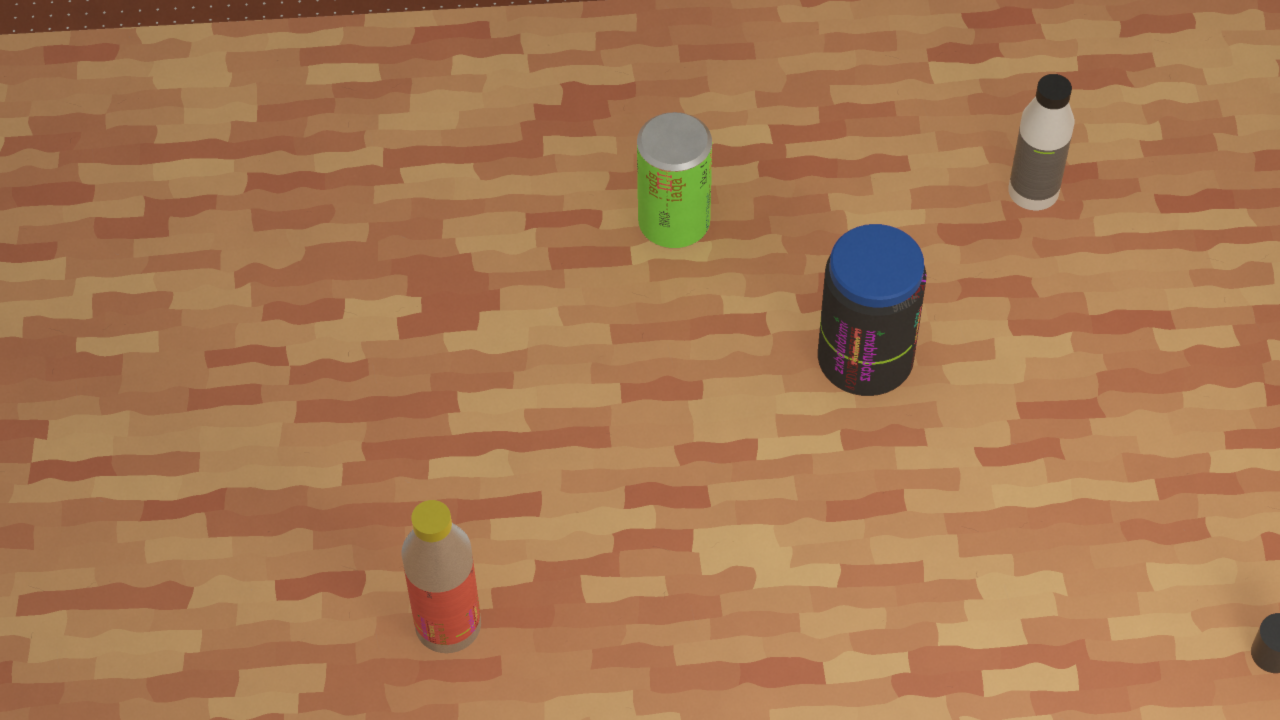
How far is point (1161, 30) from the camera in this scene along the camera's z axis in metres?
2.370

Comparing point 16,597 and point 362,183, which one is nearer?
point 16,597

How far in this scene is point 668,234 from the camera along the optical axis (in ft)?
7.244

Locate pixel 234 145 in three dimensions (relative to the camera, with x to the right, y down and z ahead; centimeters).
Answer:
(-38.1, -20.1, 230.1)

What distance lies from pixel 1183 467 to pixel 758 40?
0.597 metres

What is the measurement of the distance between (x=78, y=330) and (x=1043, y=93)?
0.879 m

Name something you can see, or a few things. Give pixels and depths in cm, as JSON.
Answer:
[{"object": "jar", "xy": [871, 309], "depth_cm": 203.0}, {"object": "bottle", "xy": [1042, 145], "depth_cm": 217.3}]

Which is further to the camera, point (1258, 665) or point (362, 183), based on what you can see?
point (362, 183)

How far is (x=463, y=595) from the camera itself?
1939 millimetres

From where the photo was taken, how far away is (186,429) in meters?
2.127

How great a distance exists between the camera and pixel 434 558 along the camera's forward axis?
1890 mm

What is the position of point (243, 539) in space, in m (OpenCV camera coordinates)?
(-0.334, 0.151, 2.066)

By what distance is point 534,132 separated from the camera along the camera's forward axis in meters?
2.307

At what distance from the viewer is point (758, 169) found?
2.280 meters

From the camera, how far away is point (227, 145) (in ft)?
7.551

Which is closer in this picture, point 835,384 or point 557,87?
point 835,384

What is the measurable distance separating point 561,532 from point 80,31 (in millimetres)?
737

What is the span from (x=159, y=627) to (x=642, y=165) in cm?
57.3
